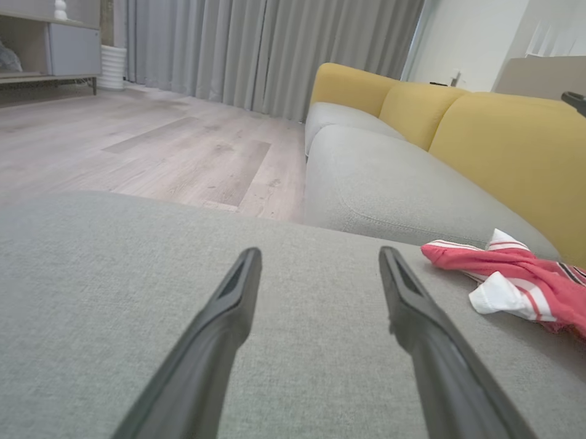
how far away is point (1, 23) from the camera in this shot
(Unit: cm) 190.2 centimeters.
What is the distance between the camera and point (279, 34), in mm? 3173 millimeters.
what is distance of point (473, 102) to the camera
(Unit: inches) 49.6 inches.
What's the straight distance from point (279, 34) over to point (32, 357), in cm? 359.8 centimeters.
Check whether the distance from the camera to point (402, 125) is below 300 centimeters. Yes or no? Yes.
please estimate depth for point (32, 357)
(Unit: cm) 17.6 centimeters.
